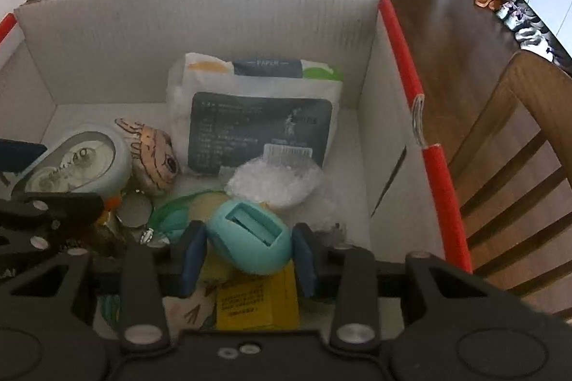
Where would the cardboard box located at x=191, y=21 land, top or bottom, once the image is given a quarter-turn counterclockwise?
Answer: bottom
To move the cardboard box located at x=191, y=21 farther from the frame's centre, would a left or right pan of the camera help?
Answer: right
